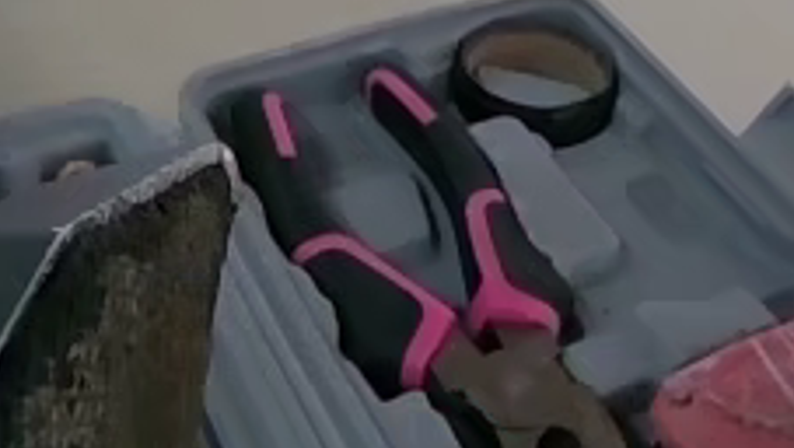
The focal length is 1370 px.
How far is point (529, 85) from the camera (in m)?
0.350
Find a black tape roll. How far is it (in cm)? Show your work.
Pixel: (519, 43)
Edge pixels: (455, 54), (619, 104)
Size in pixels = sqrt((619 - 455)^2 + (104 - 54)^2) = 171 px
True size ≈ 4.5 cm
Distance = focal length * true size / size in pixels = 1370 * 4.5 / 171 = 36.1 cm
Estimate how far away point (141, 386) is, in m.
0.081
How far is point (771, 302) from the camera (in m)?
0.300
